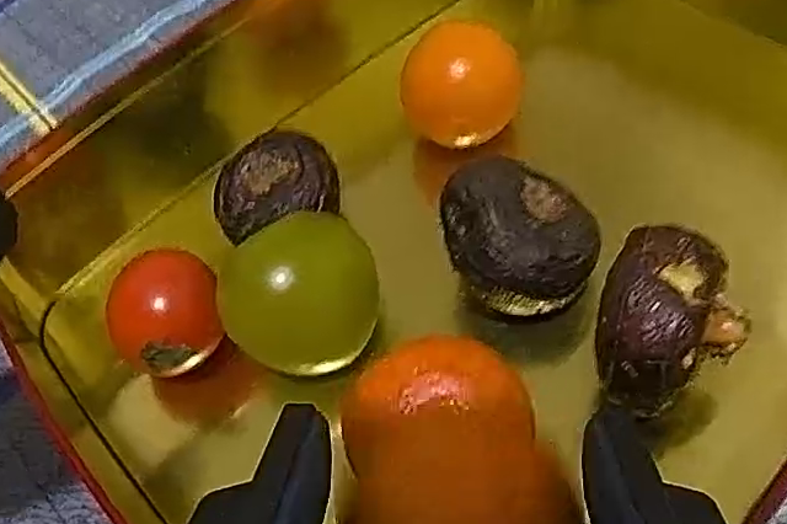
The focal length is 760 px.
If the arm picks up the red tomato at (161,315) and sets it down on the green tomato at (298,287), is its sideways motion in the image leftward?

No

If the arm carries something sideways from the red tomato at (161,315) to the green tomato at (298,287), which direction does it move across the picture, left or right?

Right

